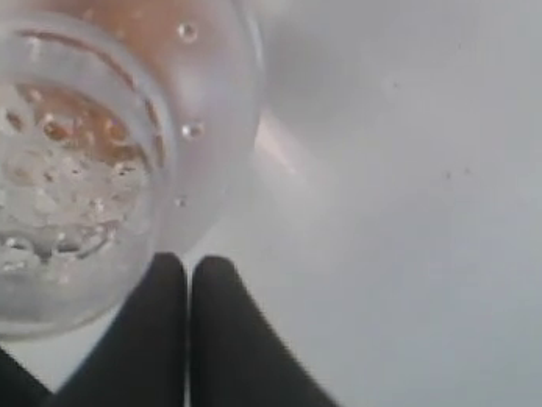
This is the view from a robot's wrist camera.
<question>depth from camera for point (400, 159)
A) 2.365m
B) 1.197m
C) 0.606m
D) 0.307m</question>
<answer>D</answer>
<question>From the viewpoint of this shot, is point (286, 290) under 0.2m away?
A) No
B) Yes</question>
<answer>A</answer>
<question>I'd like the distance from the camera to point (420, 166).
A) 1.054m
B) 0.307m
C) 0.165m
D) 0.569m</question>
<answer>B</answer>
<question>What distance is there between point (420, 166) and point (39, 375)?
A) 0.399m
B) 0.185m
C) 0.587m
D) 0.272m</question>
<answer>B</answer>
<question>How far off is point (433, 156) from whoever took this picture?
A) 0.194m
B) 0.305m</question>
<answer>B</answer>
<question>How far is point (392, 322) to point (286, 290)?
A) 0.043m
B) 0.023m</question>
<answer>A</answer>
